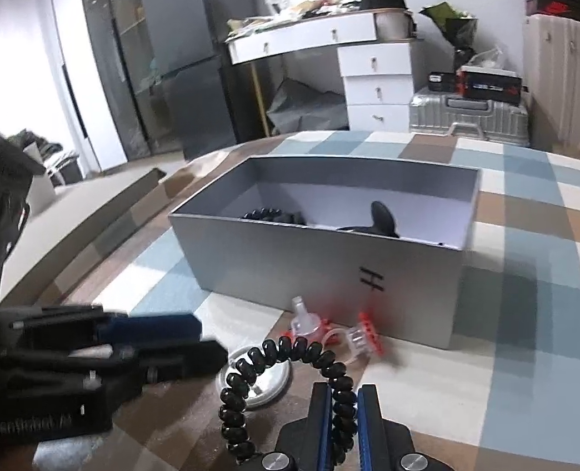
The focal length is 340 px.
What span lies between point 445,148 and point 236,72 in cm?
175.0

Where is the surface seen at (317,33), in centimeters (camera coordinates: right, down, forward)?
(8.5, -97.1, 142.6)

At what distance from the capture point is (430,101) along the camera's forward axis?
3.856 ft

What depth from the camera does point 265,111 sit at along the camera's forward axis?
6.340 feet

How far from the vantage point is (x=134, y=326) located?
164 millimetres

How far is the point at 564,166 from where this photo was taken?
0.32 m

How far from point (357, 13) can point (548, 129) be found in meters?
0.96

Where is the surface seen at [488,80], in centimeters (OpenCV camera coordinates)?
(68.0, -61.6, 102.0)

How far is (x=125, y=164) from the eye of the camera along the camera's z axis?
272.5cm

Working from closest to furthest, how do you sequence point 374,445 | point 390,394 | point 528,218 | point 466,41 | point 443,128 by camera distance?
point 374,445, point 390,394, point 528,218, point 443,128, point 466,41

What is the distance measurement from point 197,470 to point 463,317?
0.541ft

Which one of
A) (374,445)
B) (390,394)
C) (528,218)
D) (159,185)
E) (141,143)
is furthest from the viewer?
(141,143)

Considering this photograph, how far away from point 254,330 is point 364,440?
131 millimetres

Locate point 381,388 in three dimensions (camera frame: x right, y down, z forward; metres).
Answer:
(0.043, 0.073, 0.148)

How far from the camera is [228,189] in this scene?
265mm

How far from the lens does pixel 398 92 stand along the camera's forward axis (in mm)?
1440

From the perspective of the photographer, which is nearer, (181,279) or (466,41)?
(181,279)

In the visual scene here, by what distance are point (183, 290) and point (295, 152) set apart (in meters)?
0.28

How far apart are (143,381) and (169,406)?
60 mm

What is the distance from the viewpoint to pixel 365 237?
14.8 cm

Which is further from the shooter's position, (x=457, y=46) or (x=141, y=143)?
(x=141, y=143)

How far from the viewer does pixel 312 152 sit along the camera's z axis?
1.504 ft

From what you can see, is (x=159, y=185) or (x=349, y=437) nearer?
(x=349, y=437)
